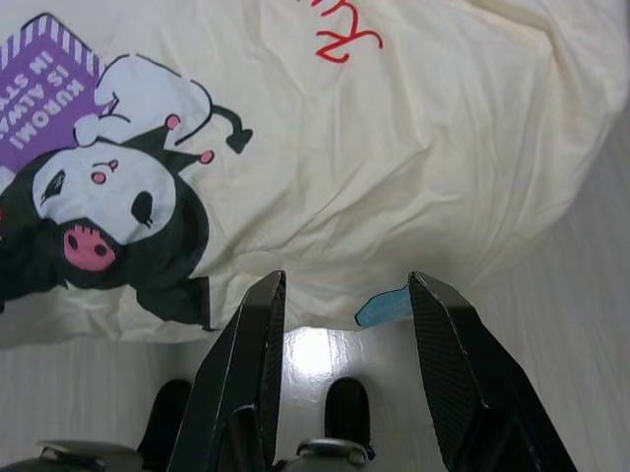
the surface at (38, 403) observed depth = 0.731m
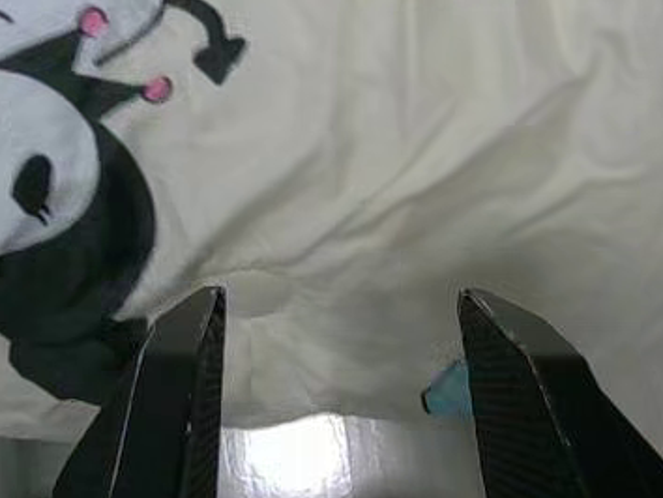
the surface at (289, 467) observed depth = 0.697m
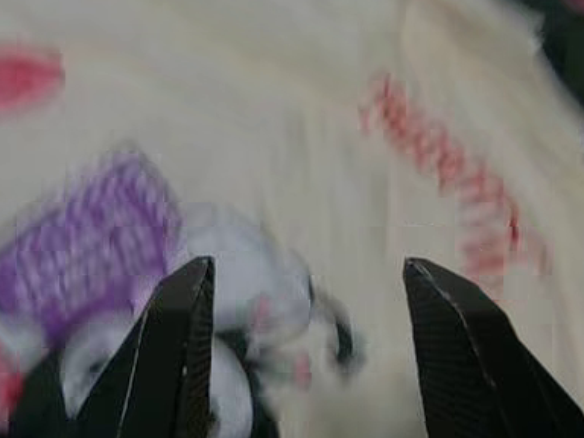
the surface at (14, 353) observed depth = 0.312m
